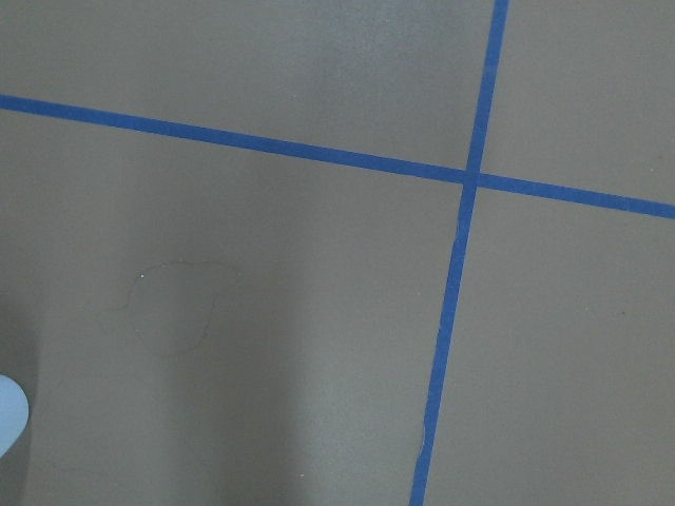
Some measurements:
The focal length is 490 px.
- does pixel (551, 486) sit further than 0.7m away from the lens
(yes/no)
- No.
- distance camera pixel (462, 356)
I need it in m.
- 0.36m.
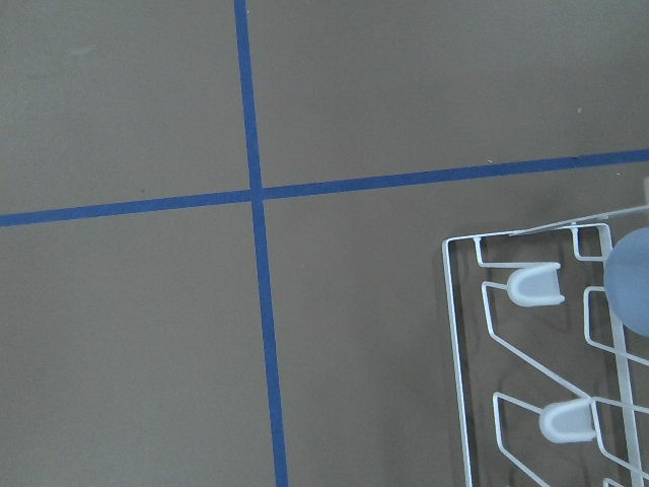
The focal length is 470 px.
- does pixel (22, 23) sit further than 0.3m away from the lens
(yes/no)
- Yes.
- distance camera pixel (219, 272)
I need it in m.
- 0.40m.
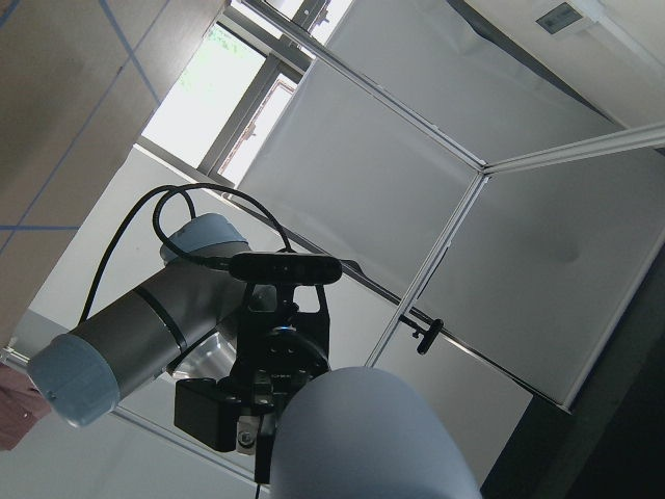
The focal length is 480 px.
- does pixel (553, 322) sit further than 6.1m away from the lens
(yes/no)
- No.
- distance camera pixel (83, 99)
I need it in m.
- 0.84m.
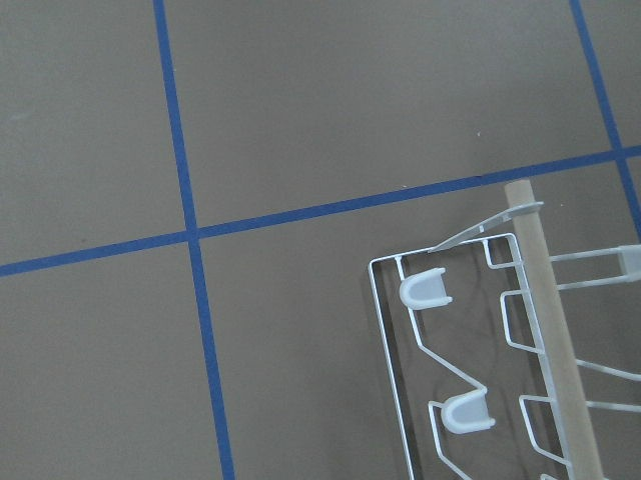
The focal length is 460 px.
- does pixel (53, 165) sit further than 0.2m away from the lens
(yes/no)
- Yes.
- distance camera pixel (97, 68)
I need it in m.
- 0.44m.
